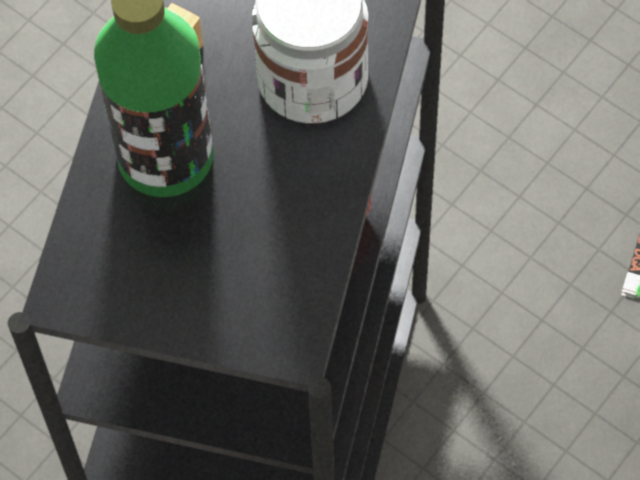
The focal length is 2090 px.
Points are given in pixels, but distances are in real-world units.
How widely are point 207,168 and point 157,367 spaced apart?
0.181 m

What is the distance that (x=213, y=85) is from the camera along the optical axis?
1391mm

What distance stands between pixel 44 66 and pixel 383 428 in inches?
20.68

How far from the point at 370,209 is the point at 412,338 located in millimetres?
487

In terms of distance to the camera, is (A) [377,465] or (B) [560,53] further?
(B) [560,53]

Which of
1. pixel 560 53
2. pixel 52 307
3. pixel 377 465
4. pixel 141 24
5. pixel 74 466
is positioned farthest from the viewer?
pixel 560 53

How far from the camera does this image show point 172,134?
4.215ft

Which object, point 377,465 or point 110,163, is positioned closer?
point 110,163

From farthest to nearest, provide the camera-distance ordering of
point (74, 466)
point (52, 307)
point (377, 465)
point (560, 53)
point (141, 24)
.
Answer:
point (560, 53) > point (377, 465) > point (74, 466) > point (52, 307) > point (141, 24)

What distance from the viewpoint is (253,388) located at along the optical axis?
1.462 meters

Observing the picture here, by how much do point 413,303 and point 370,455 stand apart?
0.159 meters

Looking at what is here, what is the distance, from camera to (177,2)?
1420mm

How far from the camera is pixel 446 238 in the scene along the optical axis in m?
2.037

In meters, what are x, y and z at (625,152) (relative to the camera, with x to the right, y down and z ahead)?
(0.303, -0.087, 2.074)

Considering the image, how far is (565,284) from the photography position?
79.24 inches

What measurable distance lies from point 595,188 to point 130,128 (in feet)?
2.855

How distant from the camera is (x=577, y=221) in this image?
204.2 cm

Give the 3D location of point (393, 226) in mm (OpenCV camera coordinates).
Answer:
(59, -11, 1687)

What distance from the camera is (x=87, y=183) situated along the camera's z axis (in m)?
1.361

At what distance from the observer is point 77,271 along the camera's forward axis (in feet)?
4.375

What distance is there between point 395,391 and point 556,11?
1.491 ft

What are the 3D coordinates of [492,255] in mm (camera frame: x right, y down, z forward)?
(167, 15, 2028)

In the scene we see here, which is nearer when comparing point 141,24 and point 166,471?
point 141,24
